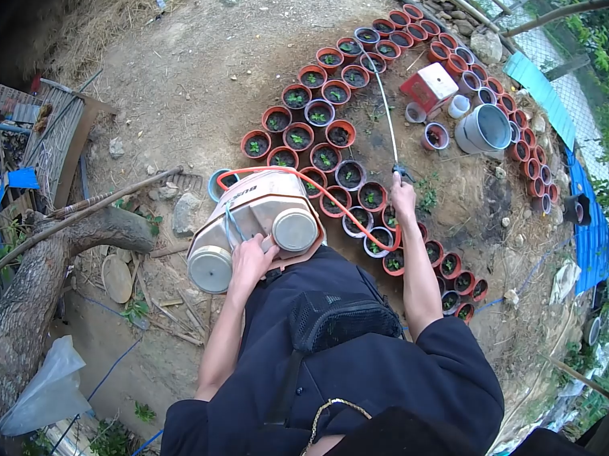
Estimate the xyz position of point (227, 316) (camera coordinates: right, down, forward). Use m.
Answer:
(-0.152, 0.172, 0.448)

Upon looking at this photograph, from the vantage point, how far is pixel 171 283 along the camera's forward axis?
56.10 inches

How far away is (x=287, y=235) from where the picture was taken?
583 mm

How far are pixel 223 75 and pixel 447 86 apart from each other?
142.1 centimetres

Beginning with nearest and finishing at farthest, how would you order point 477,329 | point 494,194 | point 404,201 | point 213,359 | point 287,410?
point 287,410 → point 213,359 → point 404,201 → point 494,194 → point 477,329

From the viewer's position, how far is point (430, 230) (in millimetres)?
1443

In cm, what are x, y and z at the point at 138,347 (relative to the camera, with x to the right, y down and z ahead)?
(-122.6, 85.1, 134.6)

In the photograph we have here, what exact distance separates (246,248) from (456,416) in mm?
491

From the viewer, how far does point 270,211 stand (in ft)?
1.920

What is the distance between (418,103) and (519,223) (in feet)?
4.083

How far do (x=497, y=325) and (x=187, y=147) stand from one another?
9.158 feet

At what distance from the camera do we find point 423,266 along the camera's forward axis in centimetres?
50.9

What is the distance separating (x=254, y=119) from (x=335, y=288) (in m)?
1.296

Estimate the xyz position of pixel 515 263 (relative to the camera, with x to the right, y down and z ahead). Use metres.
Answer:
(1.721, 0.272, 1.458)

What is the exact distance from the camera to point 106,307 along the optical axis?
4.637 feet

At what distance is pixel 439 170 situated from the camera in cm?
140.5

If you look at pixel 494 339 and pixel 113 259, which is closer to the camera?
pixel 113 259

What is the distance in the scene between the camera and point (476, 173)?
1387 millimetres

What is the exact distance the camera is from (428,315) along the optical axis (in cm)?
43.7

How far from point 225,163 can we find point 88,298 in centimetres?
169.1

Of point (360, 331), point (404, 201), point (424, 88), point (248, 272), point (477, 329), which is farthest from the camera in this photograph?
point (477, 329)

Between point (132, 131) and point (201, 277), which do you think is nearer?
point (201, 277)
